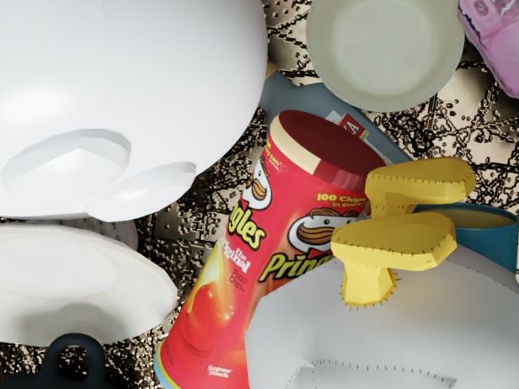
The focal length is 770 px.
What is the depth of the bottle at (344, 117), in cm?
59.8
